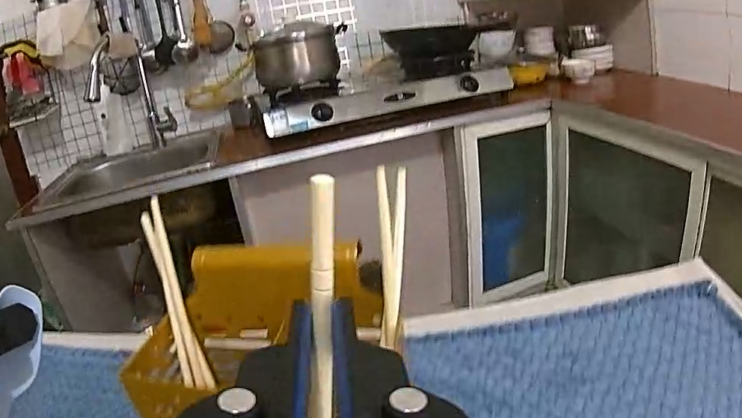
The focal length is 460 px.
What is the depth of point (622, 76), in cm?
131.9
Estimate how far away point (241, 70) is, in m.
1.523
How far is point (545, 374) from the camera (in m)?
0.322
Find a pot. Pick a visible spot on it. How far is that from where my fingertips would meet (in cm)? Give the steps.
Where the fingertips would meet: at (321, 318), depth: about 12.9 cm
Pot: at (294, 55), depth: about 119.9 cm
Forward = object depth - fingertip depth = 119.9 - 12.9 = 107.0 cm
Right of the fingertips: about -6.5 cm
Down from the fingertips: about -39.9 cm
Total distance = sqrt(forward^2 + right^2 + down^2) = sqrt(107.0^2 + (-6.5)^2 + (-39.9)^2) = 114.4 cm
